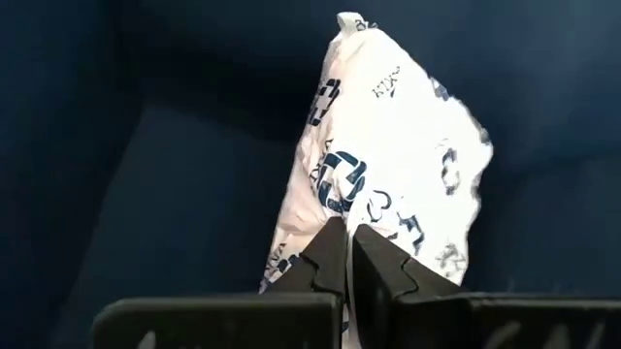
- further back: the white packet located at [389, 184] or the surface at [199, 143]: the surface at [199, 143]
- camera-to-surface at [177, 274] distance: 263 millimetres
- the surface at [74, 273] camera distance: 233 millimetres
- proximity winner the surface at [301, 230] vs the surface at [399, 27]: the surface at [301, 230]
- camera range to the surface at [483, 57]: 205 millimetres
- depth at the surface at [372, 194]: 106 millimetres
